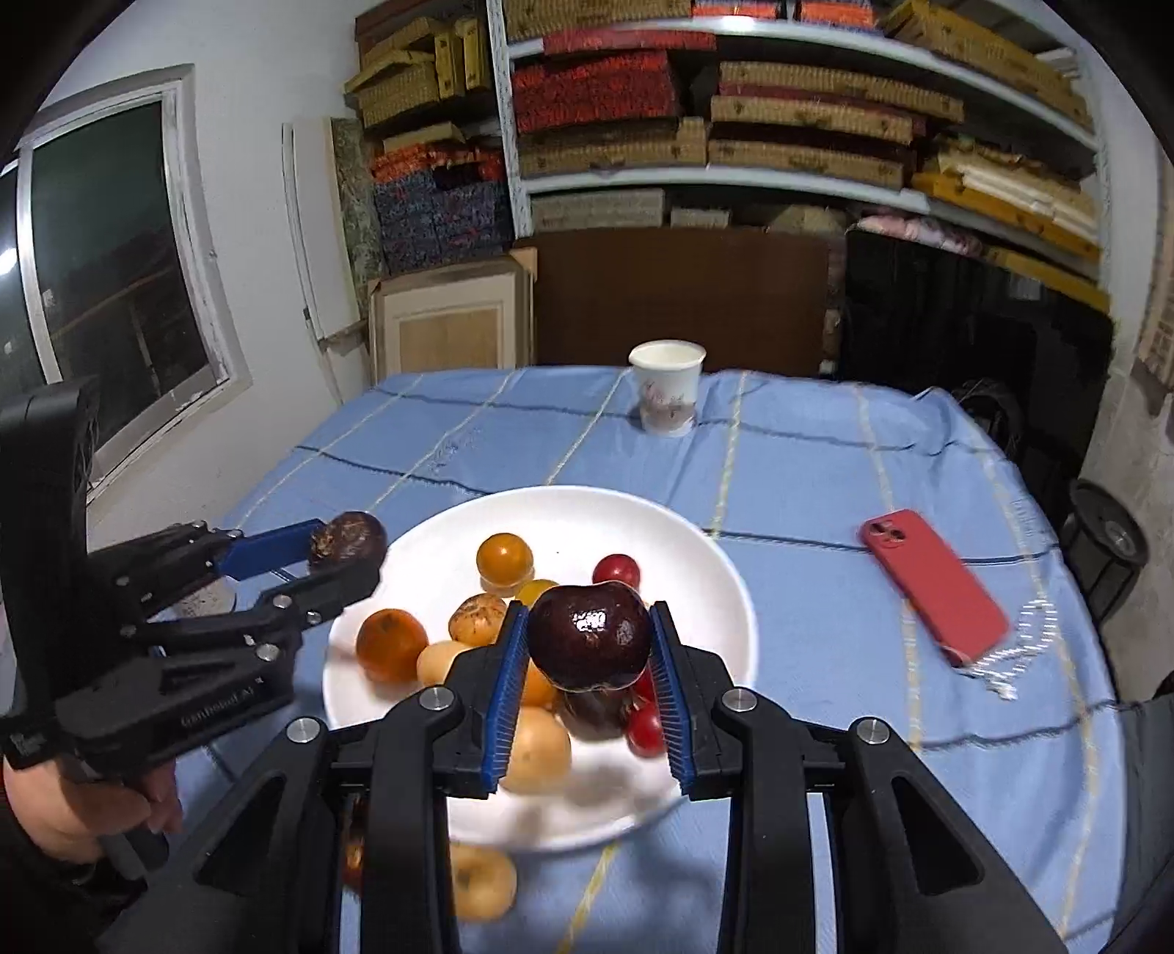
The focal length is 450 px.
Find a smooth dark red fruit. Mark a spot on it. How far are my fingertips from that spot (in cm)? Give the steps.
Where the fingertips would meet: pixel (593, 625), depth: about 12.9 cm
Smooth dark red fruit: pixel (621, 568), depth: about 27.7 cm
Forward = object depth - fingertip depth = 27.7 - 12.9 = 14.8 cm
Right of the fingertips: about 1.9 cm
Down from the fingertips: about 0.5 cm
Straight-line distance = sqrt(forward^2 + right^2 + down^2) = sqrt(14.8^2 + 1.9^2 + 0.5^2) = 14.9 cm
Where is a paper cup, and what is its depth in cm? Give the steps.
Pixel: (666, 365)
Edge pixels: (638, 382), (697, 392)
Apparent size = sqrt((697 - 638)^2 + (392 - 382)^2) = 60 px
Real size: about 5.9 cm
Distance = focal length * real size / apparent size = 450 * 5.9 / 60 = 44.2 cm
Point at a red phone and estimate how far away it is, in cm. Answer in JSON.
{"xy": [968, 624], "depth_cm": 22.6}
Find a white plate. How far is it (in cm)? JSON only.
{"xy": [613, 789], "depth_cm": 18.8}
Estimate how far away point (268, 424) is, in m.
1.166
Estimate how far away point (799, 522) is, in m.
0.341
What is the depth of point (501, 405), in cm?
55.5
